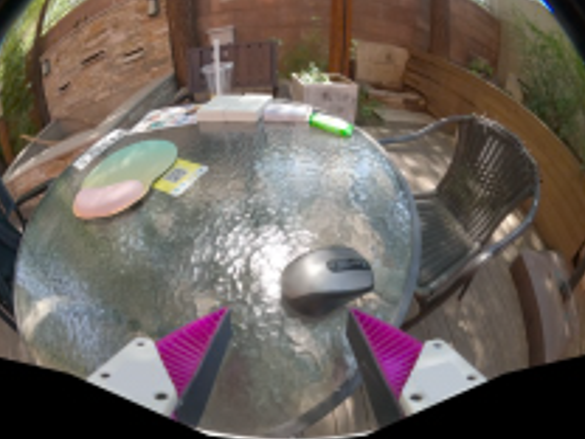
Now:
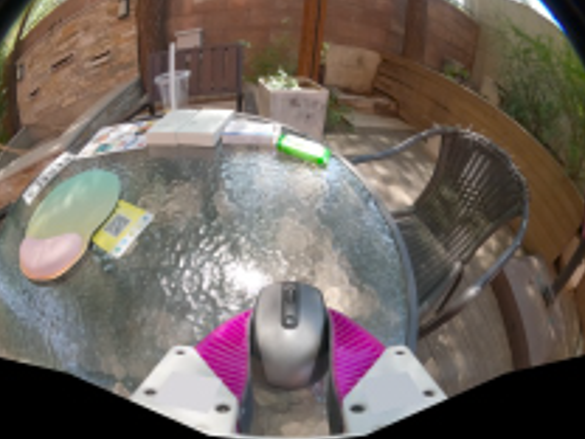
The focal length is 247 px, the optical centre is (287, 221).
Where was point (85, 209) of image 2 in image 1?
[145, 166]
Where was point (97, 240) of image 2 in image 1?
[157, 185]
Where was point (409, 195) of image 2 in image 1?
[434, 184]
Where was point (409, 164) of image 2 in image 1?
[437, 158]
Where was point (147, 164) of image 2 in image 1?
[198, 138]
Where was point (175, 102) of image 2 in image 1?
[220, 89]
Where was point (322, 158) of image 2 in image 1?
[346, 131]
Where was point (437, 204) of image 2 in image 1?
[457, 187]
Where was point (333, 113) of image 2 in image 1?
[364, 108]
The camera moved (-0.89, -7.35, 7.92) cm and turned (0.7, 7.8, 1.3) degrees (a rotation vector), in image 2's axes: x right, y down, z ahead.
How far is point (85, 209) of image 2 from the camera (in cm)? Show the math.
Match in image 1: (145, 166)
Lens distortion: too large to triangulate
Depth ≈ 28.2 cm
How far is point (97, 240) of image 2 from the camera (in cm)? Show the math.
Match in image 1: (157, 185)
Lens distortion: too large to triangulate
Depth ≈ 25.2 cm
